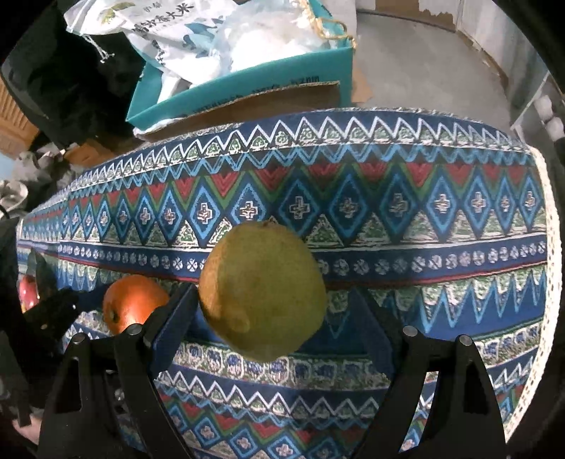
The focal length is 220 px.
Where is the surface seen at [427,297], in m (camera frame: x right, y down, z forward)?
(0.108, 0.048, 0.119)

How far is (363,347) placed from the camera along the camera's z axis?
12.7cm

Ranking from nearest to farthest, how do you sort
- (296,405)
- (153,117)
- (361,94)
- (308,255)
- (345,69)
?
(308,255)
(296,405)
(345,69)
(153,117)
(361,94)

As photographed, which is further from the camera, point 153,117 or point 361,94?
point 361,94

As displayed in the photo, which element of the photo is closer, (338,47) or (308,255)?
(308,255)

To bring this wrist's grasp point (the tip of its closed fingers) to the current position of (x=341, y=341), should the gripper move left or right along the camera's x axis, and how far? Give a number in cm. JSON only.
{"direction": "right", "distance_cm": 4.7}

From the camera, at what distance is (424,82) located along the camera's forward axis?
524 mm

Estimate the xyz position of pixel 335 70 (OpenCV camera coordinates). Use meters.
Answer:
(0.081, -0.206, 0.222)

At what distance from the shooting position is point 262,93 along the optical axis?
0.25 meters

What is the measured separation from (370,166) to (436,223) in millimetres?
64

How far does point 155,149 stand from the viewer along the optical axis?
17.7cm

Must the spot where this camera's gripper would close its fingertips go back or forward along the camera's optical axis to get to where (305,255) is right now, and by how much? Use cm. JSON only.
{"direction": "back", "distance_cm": 2.8}

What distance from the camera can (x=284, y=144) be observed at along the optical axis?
14.6cm

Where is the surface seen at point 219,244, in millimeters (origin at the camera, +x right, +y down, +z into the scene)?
(-27, 8, 106)

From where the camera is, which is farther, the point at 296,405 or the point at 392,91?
the point at 392,91

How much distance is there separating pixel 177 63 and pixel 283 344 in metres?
0.40

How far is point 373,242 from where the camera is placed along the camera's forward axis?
0.14 meters

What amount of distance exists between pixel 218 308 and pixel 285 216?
0.266 ft

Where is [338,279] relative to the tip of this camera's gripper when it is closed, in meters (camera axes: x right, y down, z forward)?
(0.043, -0.002, 0.012)

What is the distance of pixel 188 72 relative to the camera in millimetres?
265

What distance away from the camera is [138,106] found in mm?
278

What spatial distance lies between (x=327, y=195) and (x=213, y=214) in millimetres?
86

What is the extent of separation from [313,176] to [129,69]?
472 mm

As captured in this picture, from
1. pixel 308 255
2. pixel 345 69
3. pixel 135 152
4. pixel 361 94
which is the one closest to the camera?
pixel 308 255

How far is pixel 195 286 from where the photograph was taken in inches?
4.29

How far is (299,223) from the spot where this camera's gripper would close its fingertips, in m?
0.05

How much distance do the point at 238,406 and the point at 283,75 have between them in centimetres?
35.9
